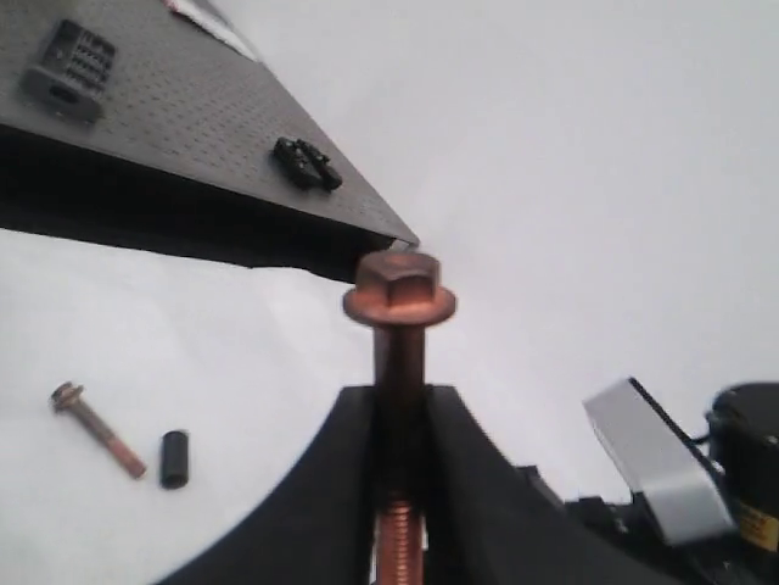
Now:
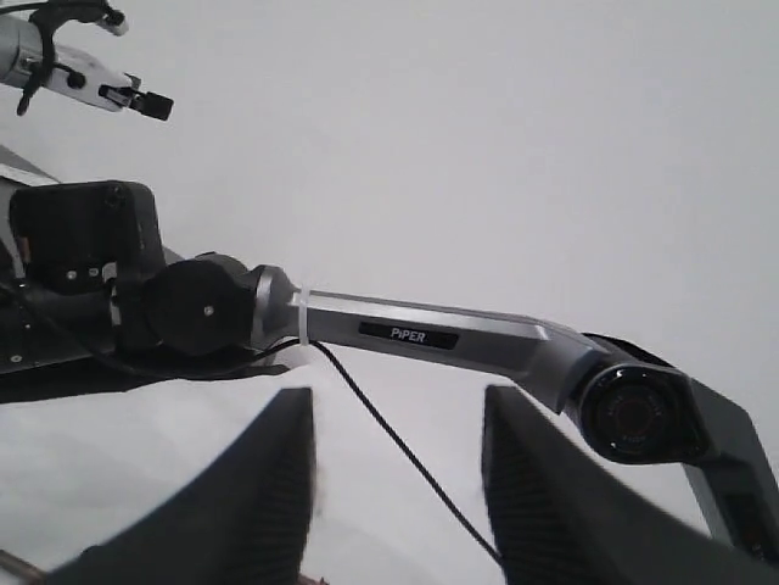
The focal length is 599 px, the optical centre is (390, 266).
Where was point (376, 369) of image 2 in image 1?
[498, 318]
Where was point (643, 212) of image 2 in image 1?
out of view
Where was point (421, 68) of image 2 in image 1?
out of view
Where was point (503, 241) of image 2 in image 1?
[693, 221]
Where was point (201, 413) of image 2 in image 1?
[315, 312]
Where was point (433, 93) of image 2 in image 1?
[663, 23]
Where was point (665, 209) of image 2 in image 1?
out of view
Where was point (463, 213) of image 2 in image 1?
[653, 176]
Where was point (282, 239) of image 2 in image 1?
[437, 152]
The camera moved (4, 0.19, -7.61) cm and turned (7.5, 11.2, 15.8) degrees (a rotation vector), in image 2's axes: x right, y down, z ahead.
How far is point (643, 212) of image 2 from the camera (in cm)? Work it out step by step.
Match in image 1: out of view, so can't triangulate
Depth by eye ≈ 80.7 cm
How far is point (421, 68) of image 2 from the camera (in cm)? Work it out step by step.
Match in image 1: out of view, so can't triangulate
Depth by eye ≈ 94.9 cm
